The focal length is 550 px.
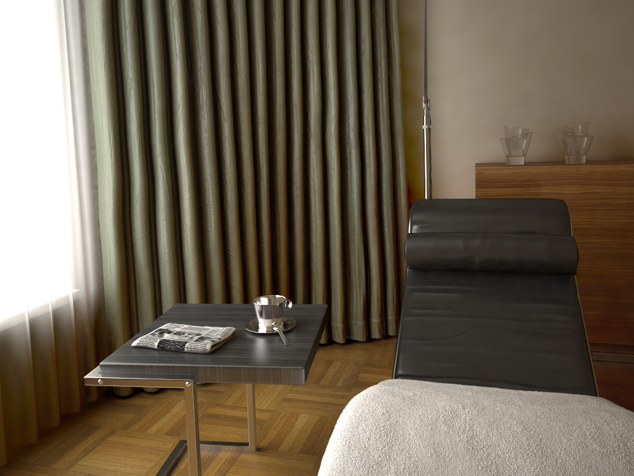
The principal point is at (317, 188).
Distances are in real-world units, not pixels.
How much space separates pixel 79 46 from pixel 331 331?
1.78m

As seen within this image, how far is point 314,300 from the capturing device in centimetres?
277

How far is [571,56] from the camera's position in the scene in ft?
9.21

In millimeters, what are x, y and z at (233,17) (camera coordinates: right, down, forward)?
(-367, -757, 2413)

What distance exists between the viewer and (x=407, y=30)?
3.03 m

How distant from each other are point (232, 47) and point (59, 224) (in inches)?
40.9

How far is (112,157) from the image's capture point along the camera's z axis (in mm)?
2183

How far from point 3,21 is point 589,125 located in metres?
2.45

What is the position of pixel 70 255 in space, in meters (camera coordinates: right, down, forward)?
(-0.97, 0.26, 2.15)

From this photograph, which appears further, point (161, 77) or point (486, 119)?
point (486, 119)

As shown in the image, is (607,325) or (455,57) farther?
(455,57)

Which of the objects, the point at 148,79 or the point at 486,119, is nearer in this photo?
the point at 148,79

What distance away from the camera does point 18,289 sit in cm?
185

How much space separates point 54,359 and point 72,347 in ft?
0.32

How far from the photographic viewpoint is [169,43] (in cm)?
227

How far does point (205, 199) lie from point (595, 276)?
1.78 metres

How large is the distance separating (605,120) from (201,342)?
2366 mm

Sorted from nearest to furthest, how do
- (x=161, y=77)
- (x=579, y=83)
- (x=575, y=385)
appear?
(x=575, y=385) → (x=161, y=77) → (x=579, y=83)

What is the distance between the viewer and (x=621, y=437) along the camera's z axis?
96cm

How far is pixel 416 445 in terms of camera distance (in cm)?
98

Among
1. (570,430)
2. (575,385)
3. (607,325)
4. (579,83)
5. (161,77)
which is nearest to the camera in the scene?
(570,430)

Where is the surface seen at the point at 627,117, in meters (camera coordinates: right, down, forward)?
(1.57, -0.36, 2.76)

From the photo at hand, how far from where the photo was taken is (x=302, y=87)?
2696 millimetres
